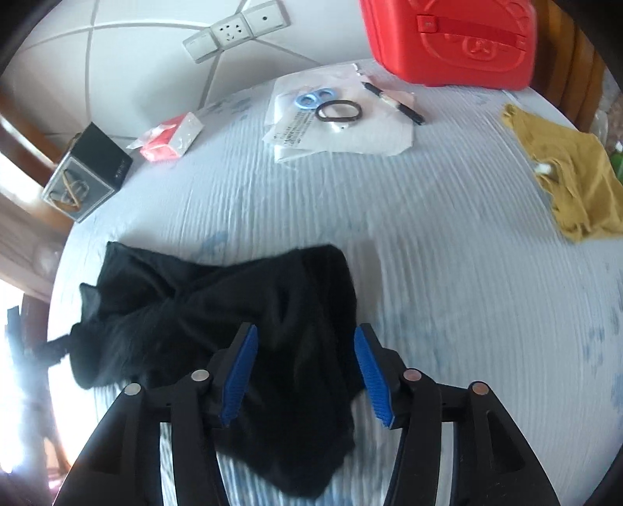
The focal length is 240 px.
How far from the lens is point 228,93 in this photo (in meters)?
0.512

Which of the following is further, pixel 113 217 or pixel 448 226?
pixel 113 217

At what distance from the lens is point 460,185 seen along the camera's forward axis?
0.673ft

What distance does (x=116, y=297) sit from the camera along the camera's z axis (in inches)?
11.10

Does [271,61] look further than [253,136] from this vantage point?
Yes

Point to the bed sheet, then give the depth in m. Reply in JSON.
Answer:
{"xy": [447, 272], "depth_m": 0.182}

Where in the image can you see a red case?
[447,39]

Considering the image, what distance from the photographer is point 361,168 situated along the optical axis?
0.798ft

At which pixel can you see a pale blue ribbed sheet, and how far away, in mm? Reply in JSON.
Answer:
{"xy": [447, 241], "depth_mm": 191}

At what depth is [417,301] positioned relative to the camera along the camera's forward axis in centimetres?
18.2

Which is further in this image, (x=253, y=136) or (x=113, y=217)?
(x=113, y=217)

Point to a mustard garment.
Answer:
(572, 182)

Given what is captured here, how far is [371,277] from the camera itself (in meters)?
0.200

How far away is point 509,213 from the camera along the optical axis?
0.179 metres

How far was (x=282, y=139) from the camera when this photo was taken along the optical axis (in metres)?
0.284

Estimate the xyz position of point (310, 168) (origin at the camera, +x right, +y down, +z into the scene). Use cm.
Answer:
(0.0, -11.0, 26.2)

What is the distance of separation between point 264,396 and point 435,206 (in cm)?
22.5

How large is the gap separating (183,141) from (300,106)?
0.219 metres

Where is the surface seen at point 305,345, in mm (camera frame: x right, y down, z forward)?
(-4, 61, 170)

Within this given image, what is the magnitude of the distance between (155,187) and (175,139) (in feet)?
0.309

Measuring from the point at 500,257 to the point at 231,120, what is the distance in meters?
0.450
